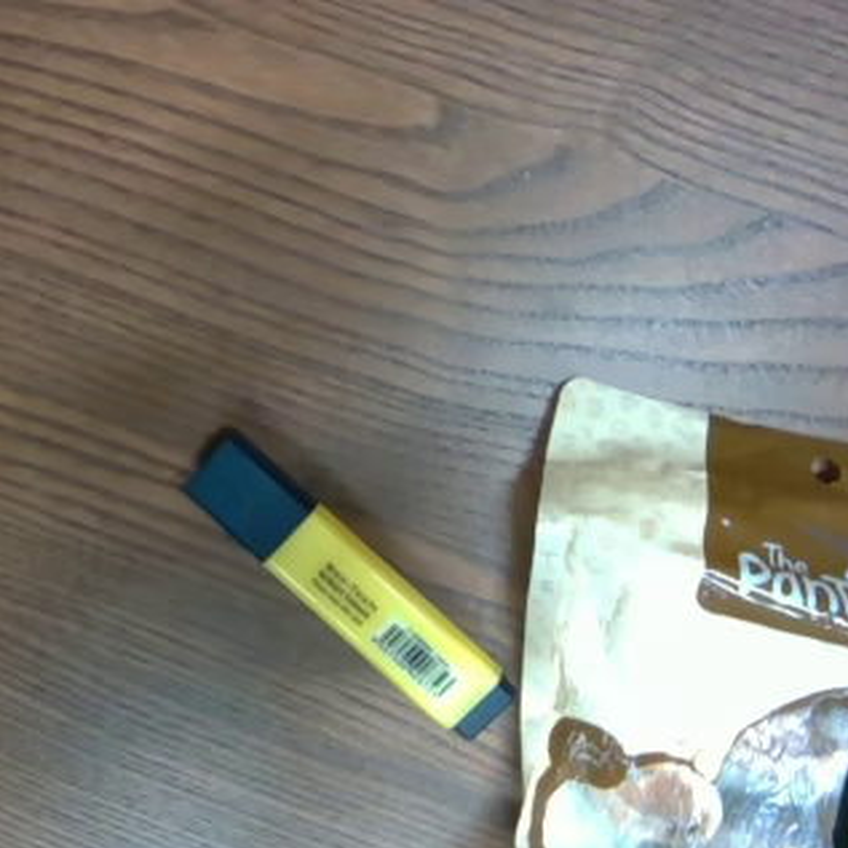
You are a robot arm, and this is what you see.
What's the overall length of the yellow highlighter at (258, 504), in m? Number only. 0.114
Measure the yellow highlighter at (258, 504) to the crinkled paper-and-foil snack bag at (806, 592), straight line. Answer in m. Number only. 0.148
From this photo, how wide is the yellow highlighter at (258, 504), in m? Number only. 0.024
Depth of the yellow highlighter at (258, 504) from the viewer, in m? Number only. 0.251
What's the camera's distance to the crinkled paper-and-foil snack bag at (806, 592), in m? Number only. 0.224
